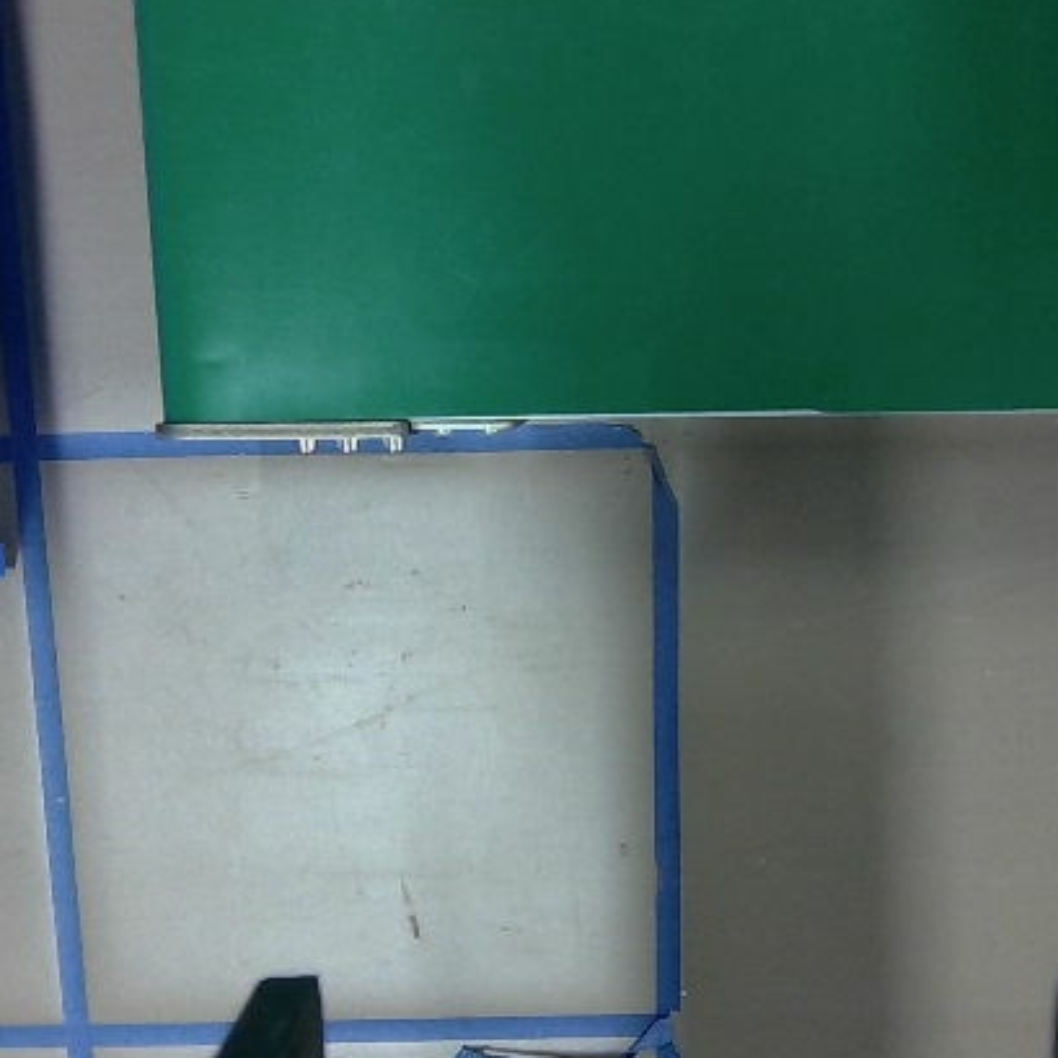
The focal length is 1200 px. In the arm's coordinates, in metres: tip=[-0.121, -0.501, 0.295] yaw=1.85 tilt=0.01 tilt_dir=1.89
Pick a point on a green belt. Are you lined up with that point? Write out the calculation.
Green belt: pixel (805, 179)
Going straight down, the gripper lands at: (634, 628)
Gap right in the image ~ 0.054 m
Gap up in the image ~ 0.152 m
Image right, in the arm's axes = (cos(yaw), sin(yaw)) = (cos(1.85), sin(1.85)) = (-0.276, 0.961)
Image up, in the arm's axes = (-sin(yaw), cos(yaw)) = (-0.961, -0.276)
Move = gap right * image right + gap up * image up = 0.054 * (-0.276, 0.961) + 0.152 * (-0.961, -0.276) = (-0.161, 0.010) m
Target = tip + move = (-0.121, -0.501) + (-0.161, 0.010) = (-0.282, -0.491) m
Distance to move = sqrt((-0.161)**2 + 0.010**2) = 0.161 m
Lined up (within 0.02 m)? 0.161 >= 0.02, so no
